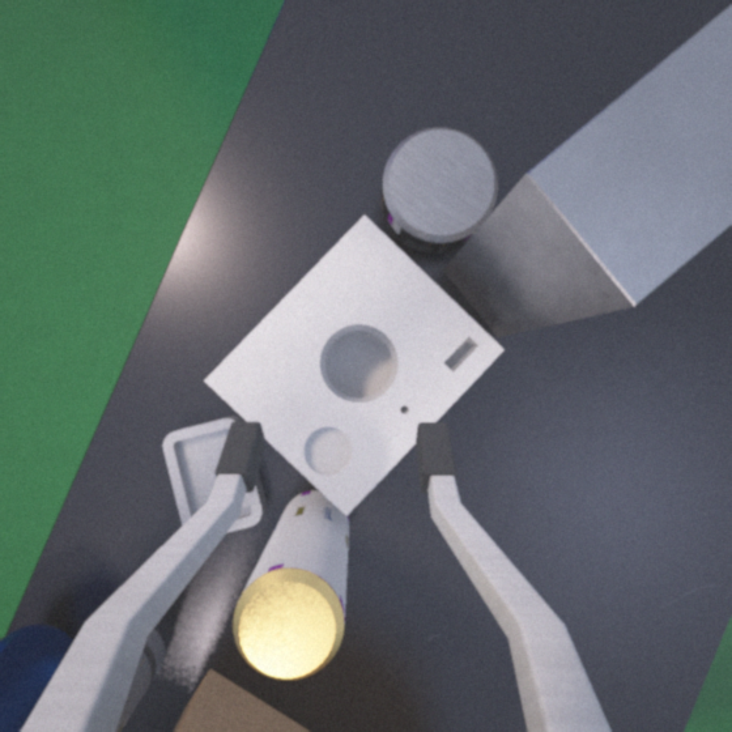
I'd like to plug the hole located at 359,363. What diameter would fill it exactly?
0.052 m
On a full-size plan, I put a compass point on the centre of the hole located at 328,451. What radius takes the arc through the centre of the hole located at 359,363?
0.062 m
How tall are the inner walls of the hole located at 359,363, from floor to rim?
0.046 m
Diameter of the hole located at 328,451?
0.032 m
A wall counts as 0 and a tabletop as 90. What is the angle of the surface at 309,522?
0°
